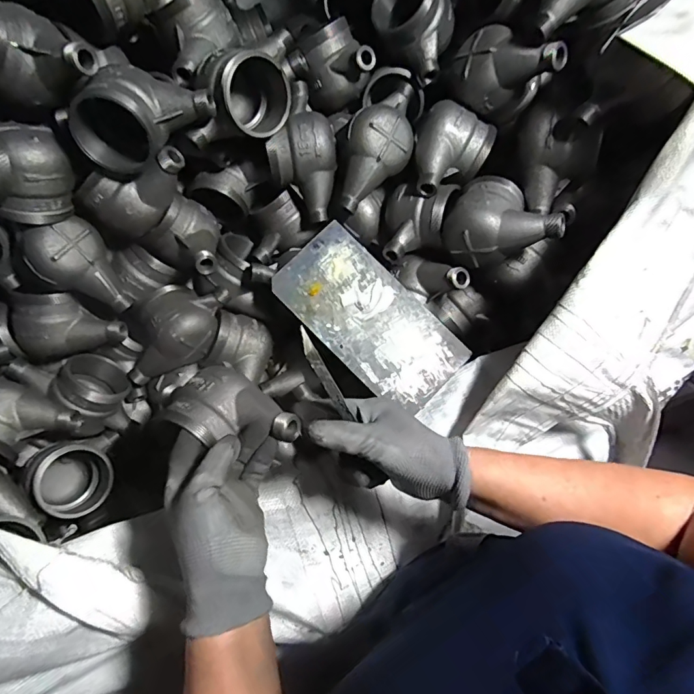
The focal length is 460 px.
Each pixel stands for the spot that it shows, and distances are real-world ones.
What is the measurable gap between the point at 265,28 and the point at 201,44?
0.34m

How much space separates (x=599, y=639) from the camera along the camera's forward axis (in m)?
0.21

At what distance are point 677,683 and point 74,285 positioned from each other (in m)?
0.59

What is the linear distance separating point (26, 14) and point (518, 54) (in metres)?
0.47

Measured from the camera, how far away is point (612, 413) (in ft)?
1.61

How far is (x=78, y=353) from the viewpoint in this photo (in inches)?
22.68

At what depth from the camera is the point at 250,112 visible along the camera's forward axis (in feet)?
1.76

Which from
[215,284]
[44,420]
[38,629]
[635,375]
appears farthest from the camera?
[215,284]

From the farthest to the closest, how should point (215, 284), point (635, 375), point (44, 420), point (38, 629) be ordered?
point (215, 284), point (44, 420), point (635, 375), point (38, 629)

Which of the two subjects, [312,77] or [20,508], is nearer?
[20,508]

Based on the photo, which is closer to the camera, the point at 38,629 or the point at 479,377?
the point at 38,629

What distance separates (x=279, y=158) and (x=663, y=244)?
0.41 metres

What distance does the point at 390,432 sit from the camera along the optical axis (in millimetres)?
359

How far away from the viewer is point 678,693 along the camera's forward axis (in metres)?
0.18

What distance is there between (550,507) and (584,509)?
0.03 meters

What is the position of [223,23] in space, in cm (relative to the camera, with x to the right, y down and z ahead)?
(-14.0, -36.5, 51.5)

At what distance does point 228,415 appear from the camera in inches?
16.16

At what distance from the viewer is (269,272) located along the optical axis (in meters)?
0.57

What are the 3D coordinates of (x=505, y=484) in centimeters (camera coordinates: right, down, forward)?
(12.2, 10.6, 35.1)

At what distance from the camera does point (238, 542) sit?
0.32 metres

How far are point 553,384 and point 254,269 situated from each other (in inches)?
14.39

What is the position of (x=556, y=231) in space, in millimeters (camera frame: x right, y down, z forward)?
(218, -120, 475)
